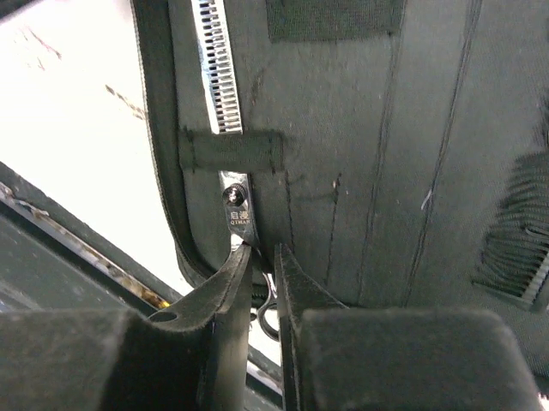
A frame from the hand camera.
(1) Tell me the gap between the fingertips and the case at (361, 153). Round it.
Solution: 0.06 meters
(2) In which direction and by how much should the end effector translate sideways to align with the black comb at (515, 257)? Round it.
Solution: right: 0.09 meters
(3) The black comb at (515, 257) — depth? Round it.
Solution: 0.12 meters
